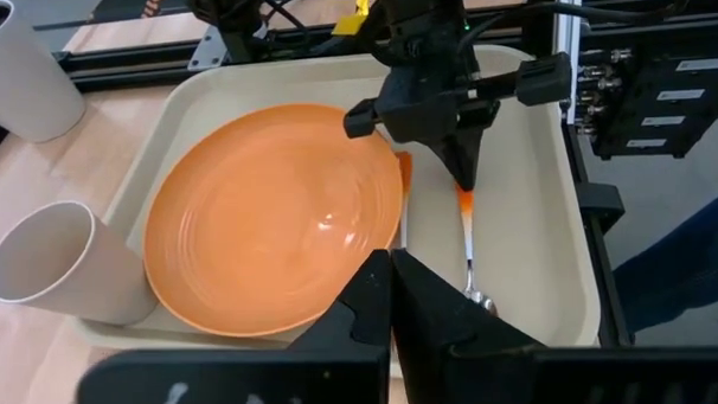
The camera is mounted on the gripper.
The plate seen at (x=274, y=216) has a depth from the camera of 0.376 meters.
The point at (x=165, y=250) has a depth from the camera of 0.353 meters.
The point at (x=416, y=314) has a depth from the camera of 0.074 meters.
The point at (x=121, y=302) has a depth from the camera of 0.307 meters.
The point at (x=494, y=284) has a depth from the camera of 0.308 meters.
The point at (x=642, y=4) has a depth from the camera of 0.429 meters.
